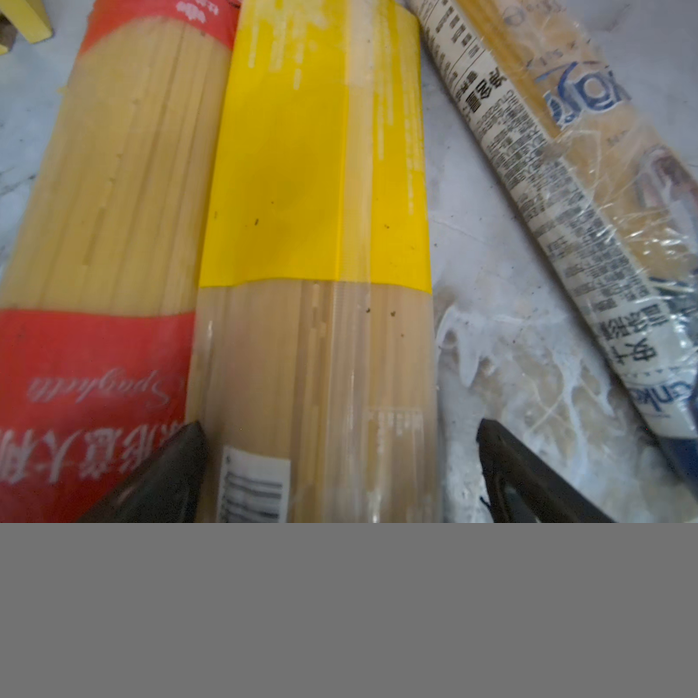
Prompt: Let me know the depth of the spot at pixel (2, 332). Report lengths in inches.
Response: 3.2

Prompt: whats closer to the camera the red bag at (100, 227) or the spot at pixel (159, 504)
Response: spot at pixel (159, 504)

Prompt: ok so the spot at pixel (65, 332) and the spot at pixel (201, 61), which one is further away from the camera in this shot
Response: spot at pixel (201, 61)

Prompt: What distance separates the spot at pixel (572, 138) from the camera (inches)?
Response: 4.7

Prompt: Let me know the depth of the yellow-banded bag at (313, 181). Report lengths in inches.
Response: 4.1

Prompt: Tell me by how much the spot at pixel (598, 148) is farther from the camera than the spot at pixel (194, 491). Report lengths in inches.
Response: 1.3

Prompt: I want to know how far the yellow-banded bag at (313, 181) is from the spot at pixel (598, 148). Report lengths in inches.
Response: 4.4

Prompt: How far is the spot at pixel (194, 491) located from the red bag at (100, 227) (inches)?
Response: 3.3

